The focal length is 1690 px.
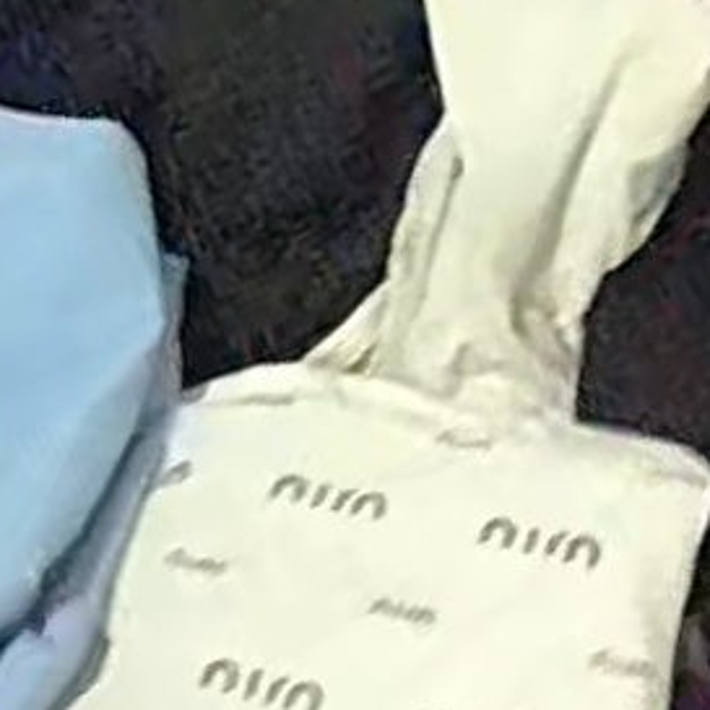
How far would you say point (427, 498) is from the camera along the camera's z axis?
0.465m

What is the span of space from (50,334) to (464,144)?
0.461 ft

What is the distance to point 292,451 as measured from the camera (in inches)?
18.90

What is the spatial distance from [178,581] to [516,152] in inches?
6.64

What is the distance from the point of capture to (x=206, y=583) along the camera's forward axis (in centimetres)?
45.8

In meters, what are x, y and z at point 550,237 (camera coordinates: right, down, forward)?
(0.058, -0.035, 0.512)

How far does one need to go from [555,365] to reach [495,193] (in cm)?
5.6

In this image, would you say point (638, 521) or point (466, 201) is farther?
point (466, 201)

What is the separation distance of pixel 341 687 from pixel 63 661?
7.6 centimetres

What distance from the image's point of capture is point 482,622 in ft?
1.458

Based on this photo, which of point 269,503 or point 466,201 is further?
point 466,201

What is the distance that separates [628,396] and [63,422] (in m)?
0.170

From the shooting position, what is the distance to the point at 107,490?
0.486m

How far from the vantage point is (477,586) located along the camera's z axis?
0.449 meters

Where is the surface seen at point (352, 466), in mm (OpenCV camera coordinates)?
(-1, 31, 474)

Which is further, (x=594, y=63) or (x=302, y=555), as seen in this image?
(x=594, y=63)

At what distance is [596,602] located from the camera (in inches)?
17.49

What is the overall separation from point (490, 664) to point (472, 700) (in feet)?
0.036

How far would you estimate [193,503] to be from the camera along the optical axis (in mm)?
475

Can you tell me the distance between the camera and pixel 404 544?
0.458 meters

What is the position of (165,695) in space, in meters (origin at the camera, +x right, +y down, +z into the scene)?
(-0.051, 0.091, 0.447)
